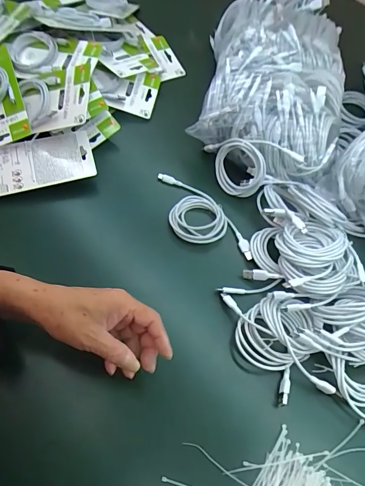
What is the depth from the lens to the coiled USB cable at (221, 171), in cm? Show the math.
Edges: (228, 139), (251, 195)
Actual size parallel to the image plane ≈ 9.8 cm
Size in the image = sqrt((251 - 228)^2 + (195 - 139)^2) = 61 px
Focal length ≈ 360 px
Depth = focal length * actual size / size in the image = 360 * 9.8 / 61 = 57.8 cm
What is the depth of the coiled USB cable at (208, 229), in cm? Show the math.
Edges: (157, 174), (252, 259)
Actual size parallel to the image plane ≈ 19.5 cm
Size in the image = sqrt((252 - 157)^2 + (259 - 174)^2) = 127 px
Depth = focal length * actual size / size in the image = 360 * 19.5 / 127 = 55.3 cm
